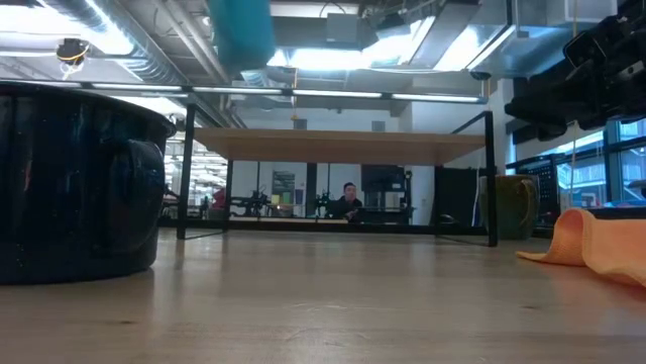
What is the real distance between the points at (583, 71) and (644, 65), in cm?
6.2
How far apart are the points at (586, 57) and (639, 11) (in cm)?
7.7
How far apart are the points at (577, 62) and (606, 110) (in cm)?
8.6
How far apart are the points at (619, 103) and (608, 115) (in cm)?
2.9
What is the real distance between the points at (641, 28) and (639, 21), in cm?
0.8
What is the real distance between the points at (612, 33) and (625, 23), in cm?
1.2
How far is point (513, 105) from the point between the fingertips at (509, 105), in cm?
1.2
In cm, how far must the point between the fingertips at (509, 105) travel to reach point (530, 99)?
2.2
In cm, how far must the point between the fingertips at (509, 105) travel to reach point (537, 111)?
3.0
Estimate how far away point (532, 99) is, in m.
0.367
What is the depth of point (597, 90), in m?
0.336
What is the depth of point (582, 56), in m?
0.387
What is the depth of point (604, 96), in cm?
33.6
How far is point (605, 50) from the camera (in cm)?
35.8
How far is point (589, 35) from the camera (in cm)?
36.8
